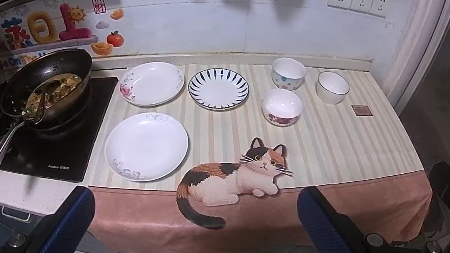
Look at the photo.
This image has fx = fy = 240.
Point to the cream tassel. This photo doesn't show any cream tassel.
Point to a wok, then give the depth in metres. (50, 88), 0.656m
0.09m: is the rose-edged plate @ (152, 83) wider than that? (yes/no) yes
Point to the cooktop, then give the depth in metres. (62, 140), 0.623m
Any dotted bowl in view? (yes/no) yes
